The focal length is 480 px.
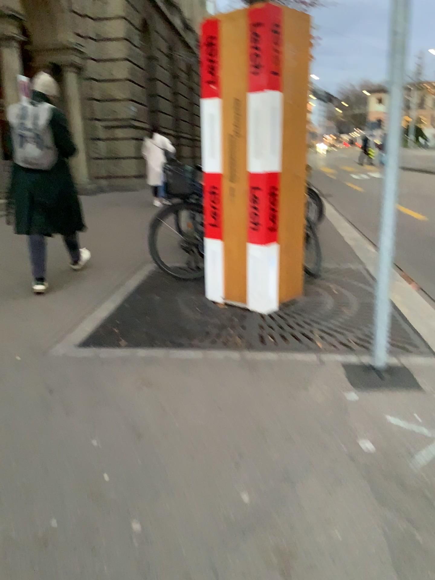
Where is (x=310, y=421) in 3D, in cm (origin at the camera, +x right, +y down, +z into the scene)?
(41, 60, 208)

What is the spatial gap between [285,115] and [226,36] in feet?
2.19

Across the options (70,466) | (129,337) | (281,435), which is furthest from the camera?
(129,337)

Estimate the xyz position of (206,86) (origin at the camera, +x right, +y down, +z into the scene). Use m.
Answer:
(-0.07, -1.40, 3.40)

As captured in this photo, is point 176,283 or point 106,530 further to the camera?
point 176,283

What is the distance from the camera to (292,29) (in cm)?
321

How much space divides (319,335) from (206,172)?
1476mm

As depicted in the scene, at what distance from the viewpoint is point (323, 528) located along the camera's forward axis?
4.90 feet

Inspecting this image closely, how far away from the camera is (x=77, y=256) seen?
4.50 m

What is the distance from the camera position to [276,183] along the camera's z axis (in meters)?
3.26

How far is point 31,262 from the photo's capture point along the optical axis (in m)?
3.99

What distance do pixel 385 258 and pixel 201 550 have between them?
1.53 metres

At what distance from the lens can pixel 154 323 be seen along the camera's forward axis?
3.33 metres

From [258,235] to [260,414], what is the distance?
1573mm

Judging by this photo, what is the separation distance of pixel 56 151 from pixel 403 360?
308 centimetres

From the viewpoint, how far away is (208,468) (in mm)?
1780

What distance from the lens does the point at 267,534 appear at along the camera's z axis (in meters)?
1.48

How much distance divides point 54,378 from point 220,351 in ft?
3.06

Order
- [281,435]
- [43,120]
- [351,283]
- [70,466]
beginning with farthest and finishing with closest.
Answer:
[351,283], [43,120], [281,435], [70,466]

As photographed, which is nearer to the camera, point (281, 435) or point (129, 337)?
point (281, 435)

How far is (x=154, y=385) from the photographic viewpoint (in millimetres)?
2434

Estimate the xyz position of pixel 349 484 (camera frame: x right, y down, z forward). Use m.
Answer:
(0.46, 0.70, 1.68)

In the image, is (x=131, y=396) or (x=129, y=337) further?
(x=129, y=337)
